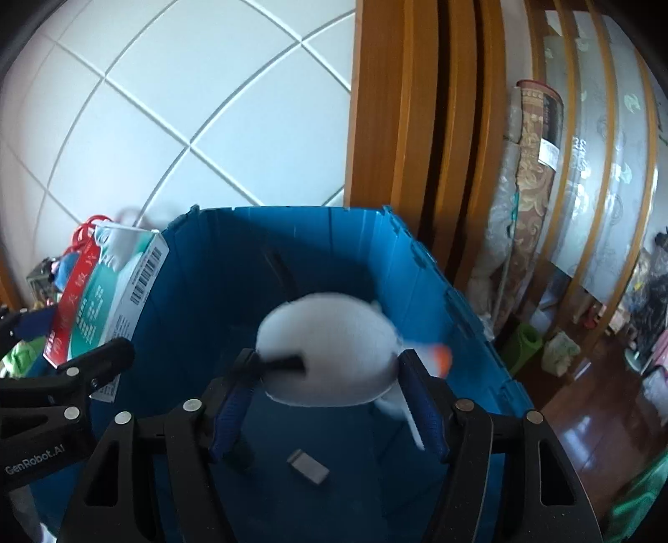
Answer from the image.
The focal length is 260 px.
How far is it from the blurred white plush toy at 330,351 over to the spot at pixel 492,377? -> about 5.3 inches
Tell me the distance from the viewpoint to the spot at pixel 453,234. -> about 28.3 inches
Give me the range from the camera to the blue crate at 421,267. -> about 11.7 inches
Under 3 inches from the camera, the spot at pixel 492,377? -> no
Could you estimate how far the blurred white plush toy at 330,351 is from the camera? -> about 3.7 inches
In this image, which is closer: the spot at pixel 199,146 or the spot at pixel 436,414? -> the spot at pixel 436,414
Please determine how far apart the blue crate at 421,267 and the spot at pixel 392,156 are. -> about 17.0 inches
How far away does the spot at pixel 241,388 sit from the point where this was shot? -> about 3.3 inches
